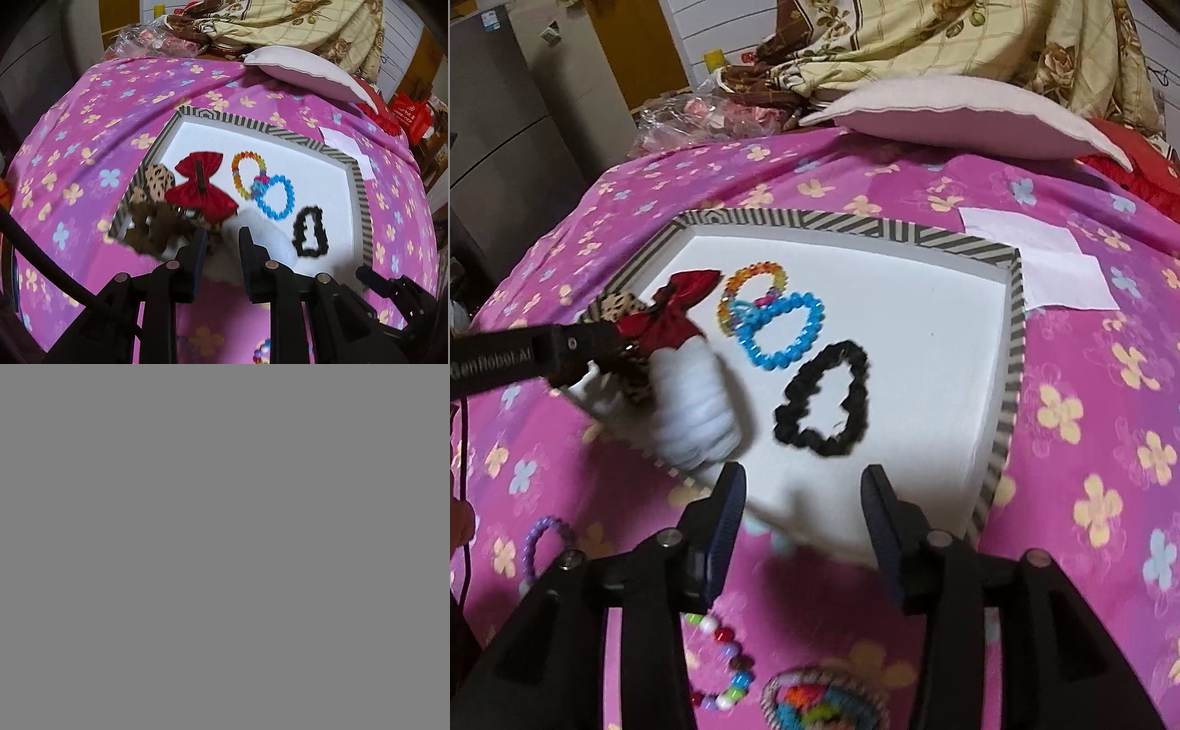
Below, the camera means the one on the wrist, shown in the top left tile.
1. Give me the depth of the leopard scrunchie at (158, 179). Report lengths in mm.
Estimated at 195mm.
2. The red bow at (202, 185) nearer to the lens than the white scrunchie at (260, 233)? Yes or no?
No.
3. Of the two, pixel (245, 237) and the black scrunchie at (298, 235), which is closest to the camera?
Pixel (245, 237) is closer.
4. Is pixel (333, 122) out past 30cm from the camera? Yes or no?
Yes.
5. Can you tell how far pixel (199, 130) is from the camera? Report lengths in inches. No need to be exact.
About 11in.
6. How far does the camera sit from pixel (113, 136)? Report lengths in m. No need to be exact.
About 0.24m from the camera.
